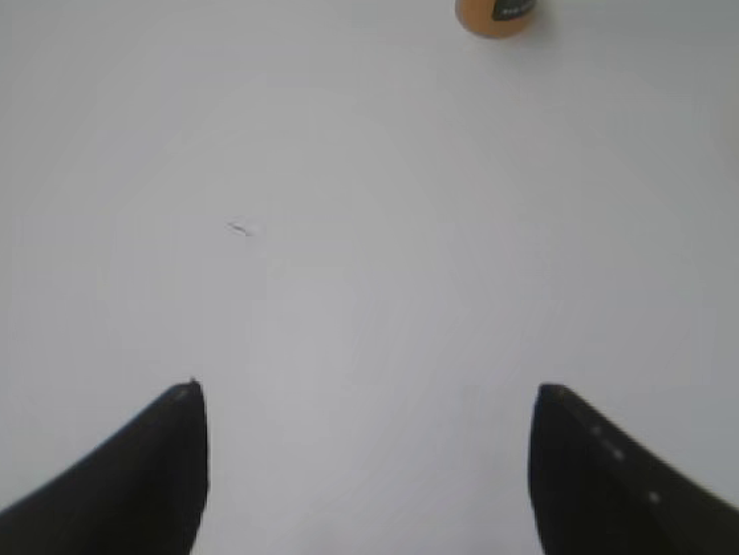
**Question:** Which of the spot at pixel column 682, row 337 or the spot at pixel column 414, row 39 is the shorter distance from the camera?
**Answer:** The spot at pixel column 682, row 337.

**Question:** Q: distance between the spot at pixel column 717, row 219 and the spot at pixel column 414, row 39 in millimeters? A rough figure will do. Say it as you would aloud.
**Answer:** Two hundred nineteen millimetres.

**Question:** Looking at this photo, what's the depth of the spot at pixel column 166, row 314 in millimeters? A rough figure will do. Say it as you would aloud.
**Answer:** Three hundred forty-four millimetres.

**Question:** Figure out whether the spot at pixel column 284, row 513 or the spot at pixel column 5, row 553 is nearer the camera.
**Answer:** The spot at pixel column 5, row 553.

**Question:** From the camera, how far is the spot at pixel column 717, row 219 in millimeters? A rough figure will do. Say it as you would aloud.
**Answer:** Three hundred seventy-eight millimetres.

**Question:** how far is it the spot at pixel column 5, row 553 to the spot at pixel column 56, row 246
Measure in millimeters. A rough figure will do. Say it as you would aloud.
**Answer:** Three hundred twenty-five millimetres.

